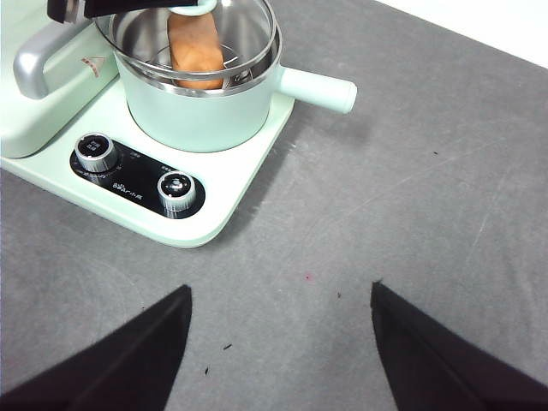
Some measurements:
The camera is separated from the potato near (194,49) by 35.7 cm.
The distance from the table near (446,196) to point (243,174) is 26.7 cm.
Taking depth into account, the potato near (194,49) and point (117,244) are 20.6 cm apart.
